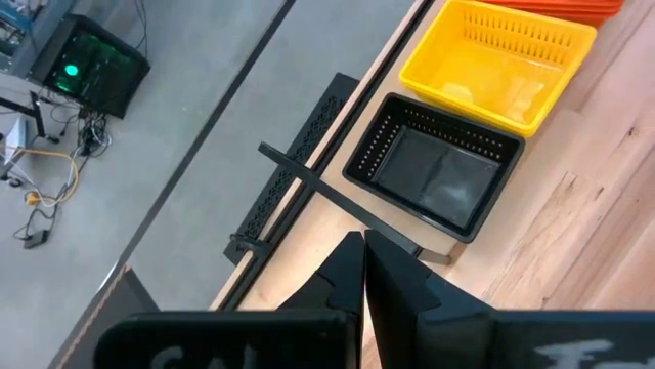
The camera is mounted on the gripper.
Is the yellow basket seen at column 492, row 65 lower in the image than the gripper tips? no
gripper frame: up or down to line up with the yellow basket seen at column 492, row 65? up
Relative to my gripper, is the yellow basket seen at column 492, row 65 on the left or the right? right
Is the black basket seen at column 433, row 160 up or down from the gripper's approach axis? down
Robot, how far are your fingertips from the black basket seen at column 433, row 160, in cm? 32.4 centimeters
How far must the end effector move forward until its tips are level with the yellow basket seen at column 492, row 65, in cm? 31.9 centimeters
